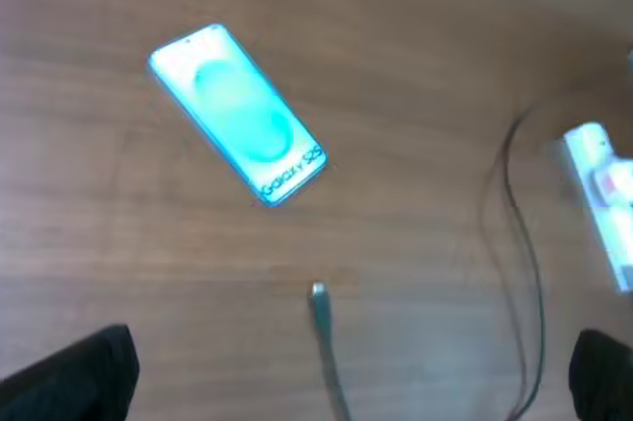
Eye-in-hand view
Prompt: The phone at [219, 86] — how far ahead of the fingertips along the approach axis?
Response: About 0.277 metres

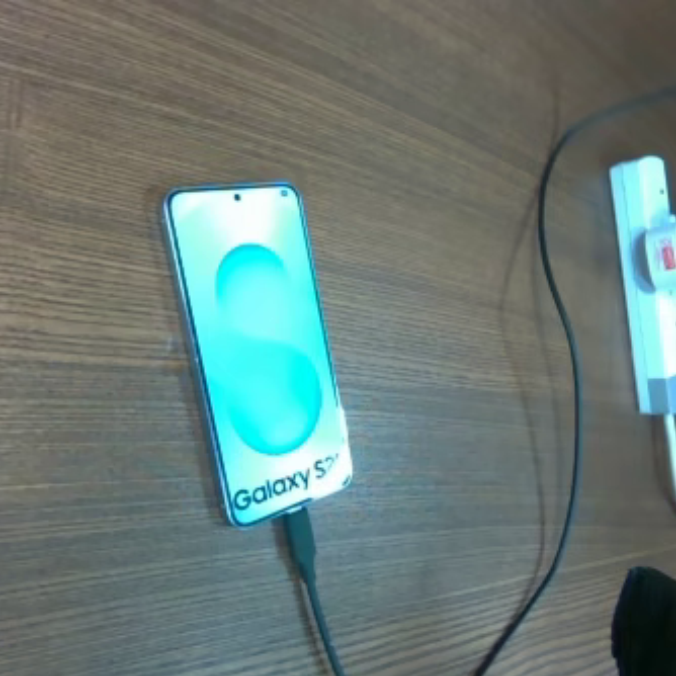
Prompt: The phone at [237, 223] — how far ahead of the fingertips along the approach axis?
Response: About 0.212 metres

